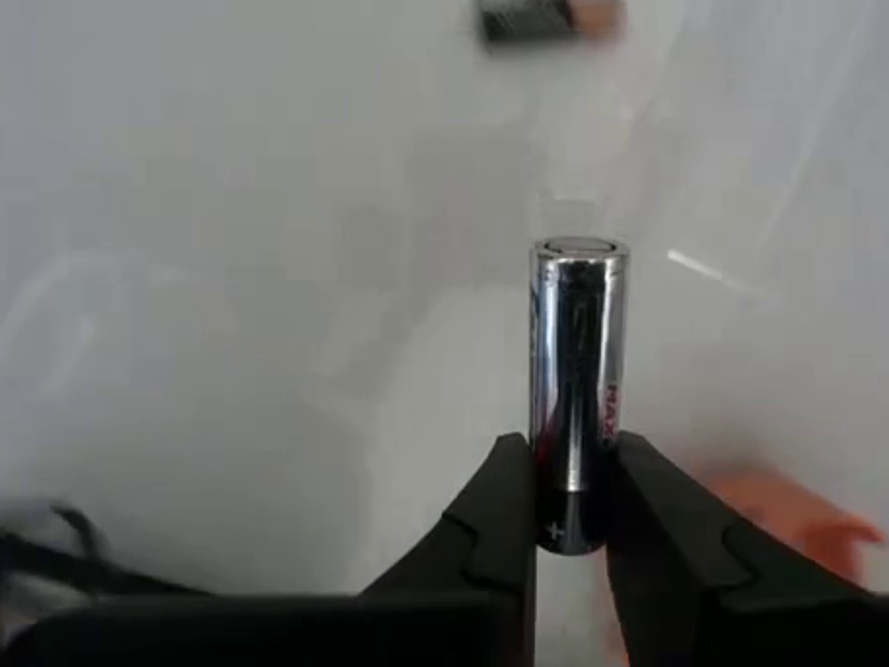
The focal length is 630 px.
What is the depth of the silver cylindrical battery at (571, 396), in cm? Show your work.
True size: about 1.3 cm
Edge pixels: (530, 396), (620, 397)
Size in pixels = sqrt((620 - 530)^2 + (397 - 396)^2) = 90 px
Depth = focal length * true size / size in pixels = 630 * 1.3 / 90 = 9.1 cm
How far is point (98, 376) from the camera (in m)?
0.239
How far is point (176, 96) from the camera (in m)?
0.213
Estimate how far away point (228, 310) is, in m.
0.236
